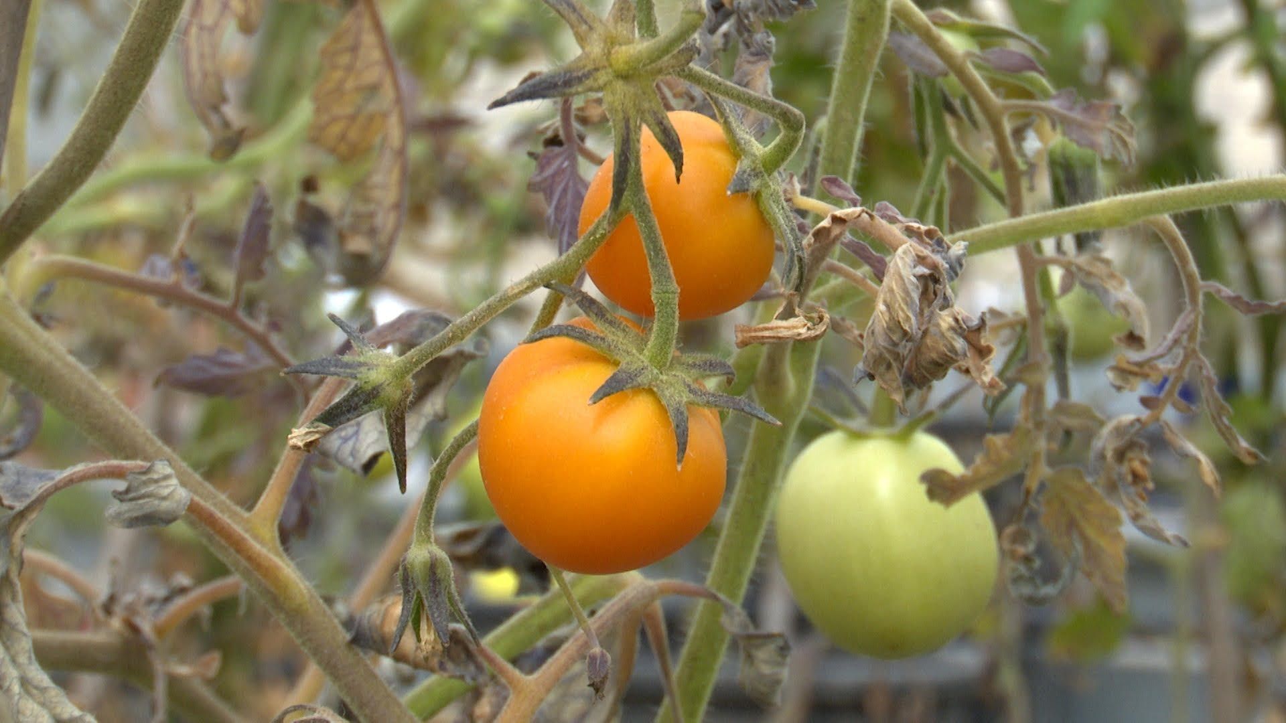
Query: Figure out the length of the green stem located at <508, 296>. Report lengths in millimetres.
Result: 55 mm
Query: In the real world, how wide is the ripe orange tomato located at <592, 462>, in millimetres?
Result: 50 mm
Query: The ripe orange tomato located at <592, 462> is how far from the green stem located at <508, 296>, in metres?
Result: 0.038 m
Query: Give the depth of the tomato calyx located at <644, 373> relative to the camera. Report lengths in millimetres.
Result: 348 mm
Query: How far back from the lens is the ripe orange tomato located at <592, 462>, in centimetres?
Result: 34.4 cm
